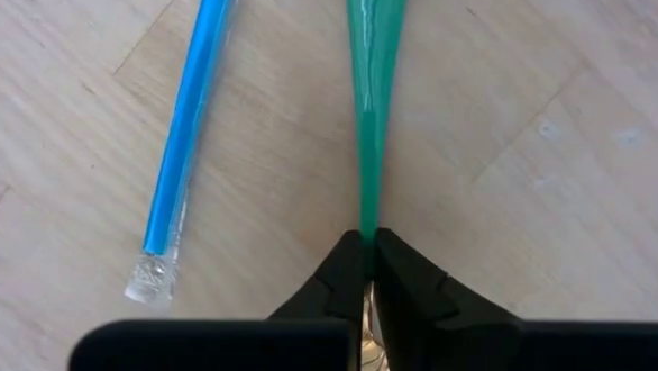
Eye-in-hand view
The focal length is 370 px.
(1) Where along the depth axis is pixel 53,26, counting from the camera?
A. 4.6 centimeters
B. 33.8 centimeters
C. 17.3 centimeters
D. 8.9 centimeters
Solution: D
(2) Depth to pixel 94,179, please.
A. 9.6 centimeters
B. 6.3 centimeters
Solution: A
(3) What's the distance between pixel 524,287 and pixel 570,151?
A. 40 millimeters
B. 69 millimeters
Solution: A
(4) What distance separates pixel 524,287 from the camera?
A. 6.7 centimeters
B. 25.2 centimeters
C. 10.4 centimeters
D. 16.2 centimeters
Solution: C
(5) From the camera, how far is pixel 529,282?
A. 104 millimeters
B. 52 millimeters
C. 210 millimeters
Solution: A
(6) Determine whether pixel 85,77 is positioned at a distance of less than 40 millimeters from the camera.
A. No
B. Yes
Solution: A
